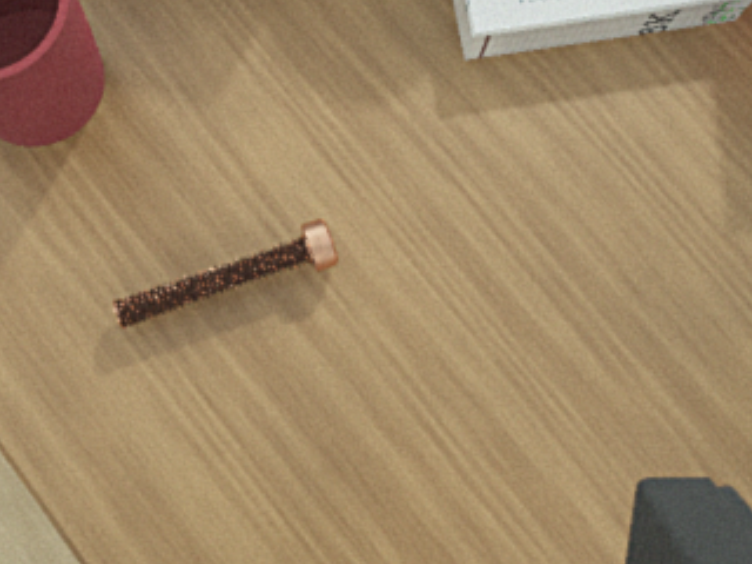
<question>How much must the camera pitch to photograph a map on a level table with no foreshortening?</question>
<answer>13°.</answer>
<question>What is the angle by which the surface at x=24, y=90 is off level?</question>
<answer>89°.</answer>
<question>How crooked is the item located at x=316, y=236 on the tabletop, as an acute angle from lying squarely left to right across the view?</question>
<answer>20°.</answer>
